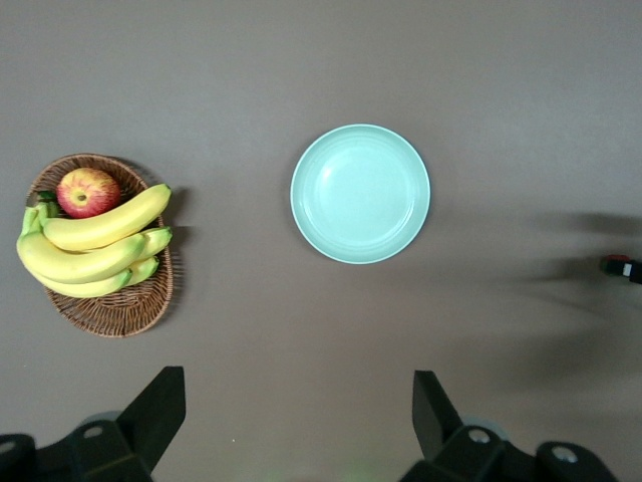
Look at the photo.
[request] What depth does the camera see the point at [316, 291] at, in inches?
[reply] around 24.0 inches
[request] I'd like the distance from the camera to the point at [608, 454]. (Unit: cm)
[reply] around 65.4 centimetres
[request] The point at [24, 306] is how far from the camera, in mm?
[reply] around 627 millimetres
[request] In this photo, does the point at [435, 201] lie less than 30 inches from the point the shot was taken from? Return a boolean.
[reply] true
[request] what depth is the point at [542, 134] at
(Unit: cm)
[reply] around 55.5 centimetres
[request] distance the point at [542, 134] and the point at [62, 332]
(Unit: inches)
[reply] around 31.8 inches
